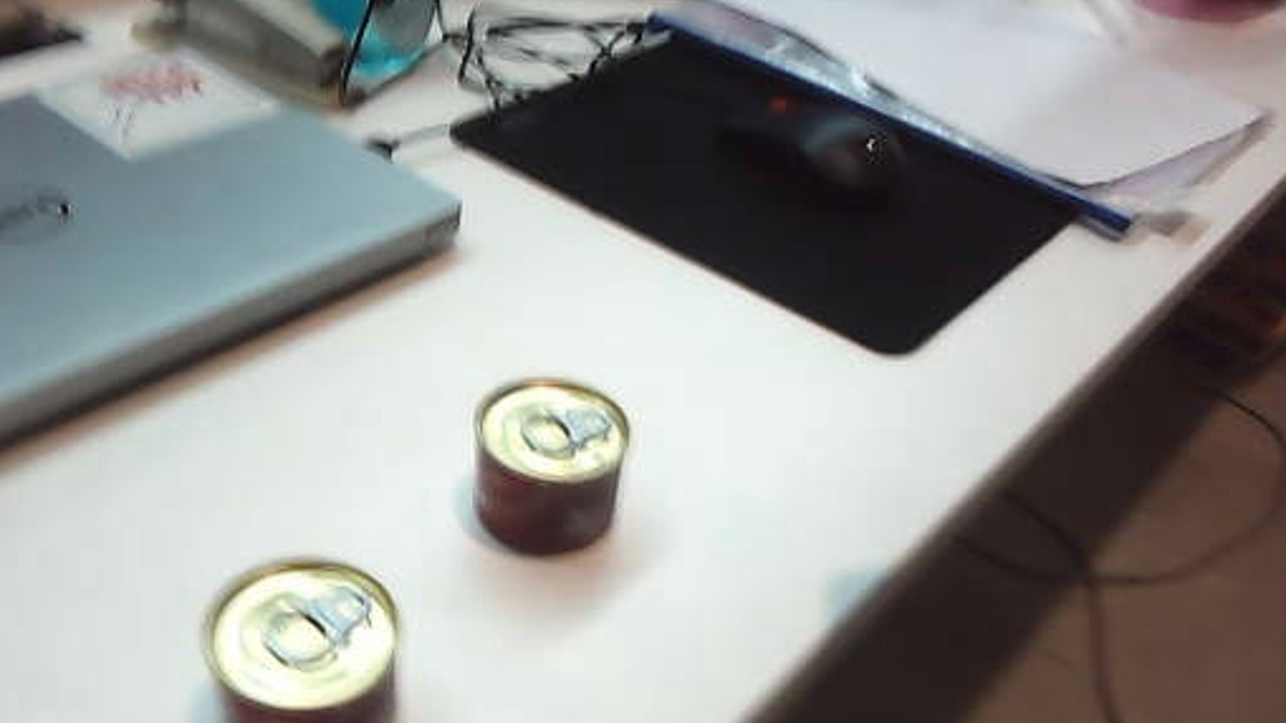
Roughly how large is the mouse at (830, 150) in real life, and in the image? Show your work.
True size ~ 9.8 cm
Edges: (742, 109), (900, 183)
Size in the image = sqrt((900 - 742)**2 + (183 - 109)**2) = 174 px
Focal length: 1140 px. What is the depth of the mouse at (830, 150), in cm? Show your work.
Distance from the camera = focal length * true size / size in the image = 1140 * 9.8 / 174 = 64.2 cm
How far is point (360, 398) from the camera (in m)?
0.457
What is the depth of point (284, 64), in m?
0.648
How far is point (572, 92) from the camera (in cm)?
67.8
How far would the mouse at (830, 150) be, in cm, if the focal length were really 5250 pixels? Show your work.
Distance from the camera = focal length * true size / size in the image = 5250 * 9.8 / 174 = 295.7 cm
